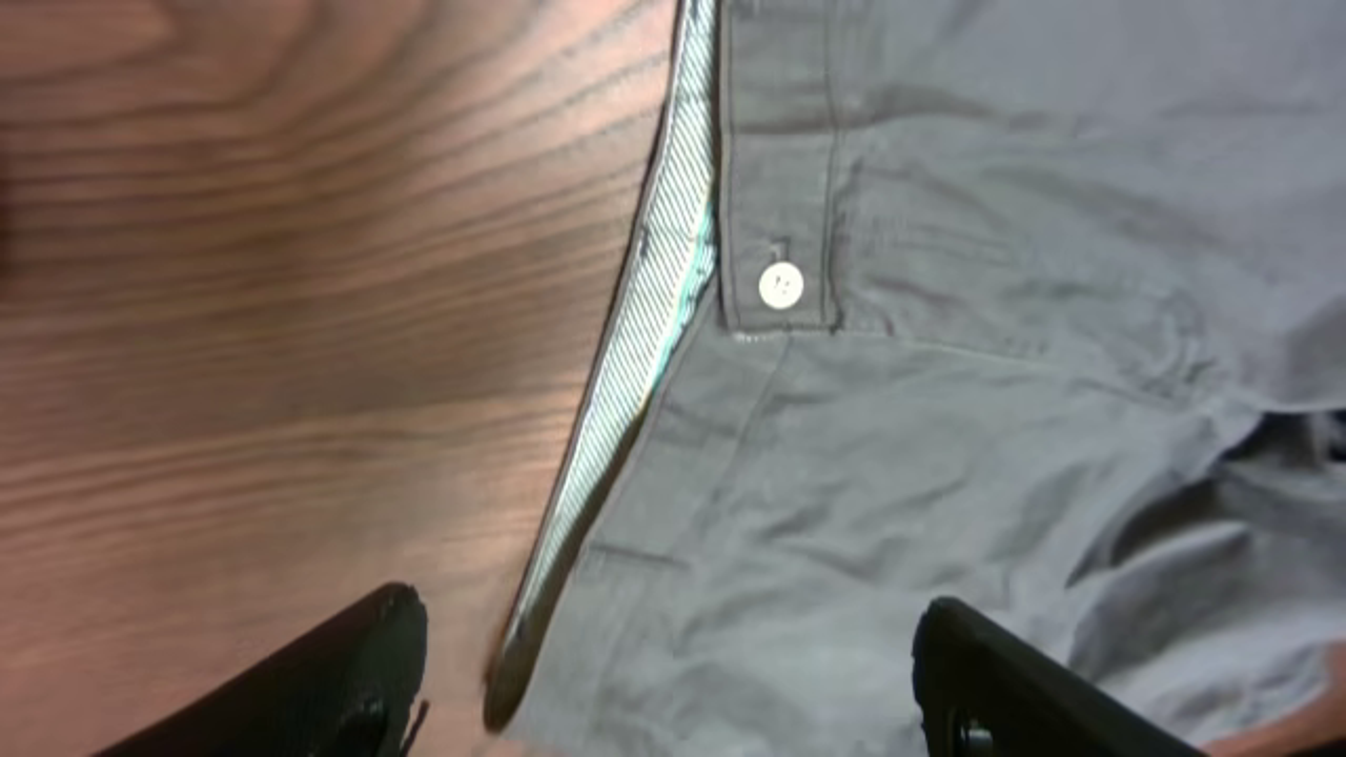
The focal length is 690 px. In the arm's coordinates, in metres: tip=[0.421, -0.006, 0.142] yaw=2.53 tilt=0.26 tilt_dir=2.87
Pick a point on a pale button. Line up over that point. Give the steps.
Pale button: at (783, 280)
Spot straight below the gripper: (564, 322)
Offset right in the image ≈ 0.078 m
Offset up in the image ≈ 0.011 m
Image right, in the arm's axes = (cos(yaw), sin(yaw)) = (cos(2.53), sin(2.53)) = (-0.819, 0.574)
Image up, in the arm's axes = (-sin(yaw), cos(yaw)) = (-0.574, -0.819)
Move = offset right × image right + offset up × image up = 0.078 × (-0.819, 0.574) + 0.011 × (-0.574, -0.819) = (-0.070, 0.036) m
New position = tip + move = (0.421, -0.006) + (-0.070, 0.036) = (0.351, 0.030) m
Length of the move = √((-0.070)² + 0.036²) = 0.079 m
Already lined up (within 0.02 m)? 0.079 ≥ 0.02, so no
